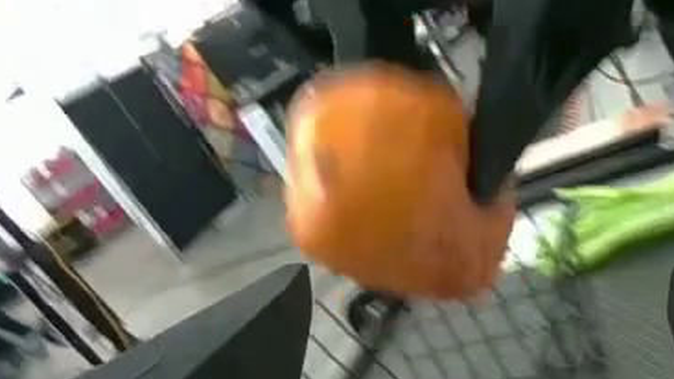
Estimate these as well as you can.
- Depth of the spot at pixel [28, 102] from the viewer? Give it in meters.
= 4.62
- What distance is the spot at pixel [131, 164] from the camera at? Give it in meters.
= 4.95
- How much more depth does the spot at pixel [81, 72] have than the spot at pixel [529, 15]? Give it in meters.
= 4.57
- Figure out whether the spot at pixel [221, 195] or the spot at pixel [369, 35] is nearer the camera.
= spot at pixel [369, 35]
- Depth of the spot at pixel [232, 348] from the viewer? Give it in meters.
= 0.08
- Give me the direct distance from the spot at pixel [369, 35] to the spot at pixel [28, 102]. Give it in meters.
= 4.95
